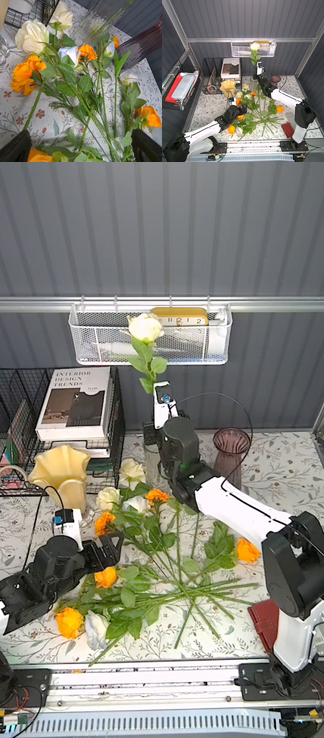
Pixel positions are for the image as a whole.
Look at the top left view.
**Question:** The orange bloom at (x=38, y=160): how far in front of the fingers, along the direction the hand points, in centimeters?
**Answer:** 1.1

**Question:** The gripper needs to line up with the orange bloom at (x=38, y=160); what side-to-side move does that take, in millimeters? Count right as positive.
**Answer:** -52

